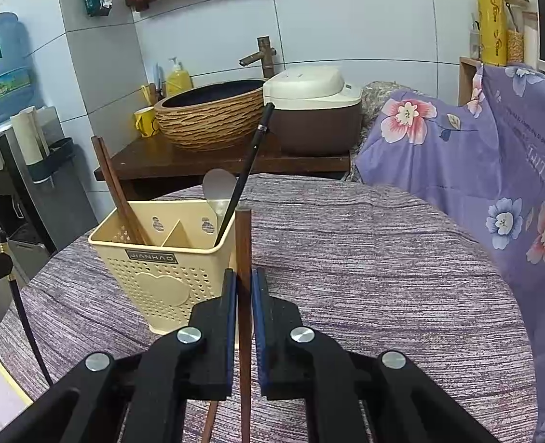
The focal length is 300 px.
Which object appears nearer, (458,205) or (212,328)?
(212,328)

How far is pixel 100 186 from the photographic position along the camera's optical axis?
0.964 metres

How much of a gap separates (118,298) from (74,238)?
772 mm

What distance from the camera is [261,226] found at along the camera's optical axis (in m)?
0.491

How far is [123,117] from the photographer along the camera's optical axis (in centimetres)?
97.5

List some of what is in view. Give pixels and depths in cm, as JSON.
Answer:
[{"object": "brown chopstick", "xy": [243, 238], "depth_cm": 11.5}]

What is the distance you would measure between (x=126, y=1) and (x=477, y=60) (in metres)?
1.378

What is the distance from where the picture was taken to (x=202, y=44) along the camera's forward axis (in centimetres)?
98.1

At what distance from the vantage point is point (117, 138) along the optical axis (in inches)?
37.50

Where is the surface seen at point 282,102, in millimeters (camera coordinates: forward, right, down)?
(615, 26, -260)

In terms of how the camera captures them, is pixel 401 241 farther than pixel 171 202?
Yes

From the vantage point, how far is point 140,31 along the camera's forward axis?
961 mm

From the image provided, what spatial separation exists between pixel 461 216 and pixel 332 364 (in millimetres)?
681

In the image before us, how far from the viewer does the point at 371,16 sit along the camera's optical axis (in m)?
0.826

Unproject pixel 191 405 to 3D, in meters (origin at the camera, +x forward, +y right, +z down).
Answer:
(0.254, -0.077, 0.190)

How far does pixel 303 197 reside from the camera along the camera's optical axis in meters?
0.545

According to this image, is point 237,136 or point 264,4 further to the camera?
point 264,4

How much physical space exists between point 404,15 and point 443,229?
34.09 inches
